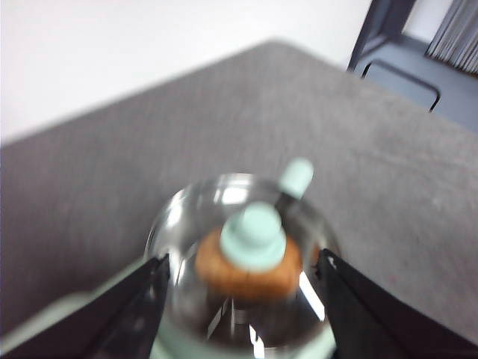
<question>my fingertips and the lid knob @ (x=253, y=235): how far apart? A rough figure will do.</question>
<answer>approx. 11 cm</answer>
<question>my fingertips and the orange-brown potatoes @ (x=246, y=274): how far apart? A rough figure will do.</question>
<answer>approx. 14 cm</answer>
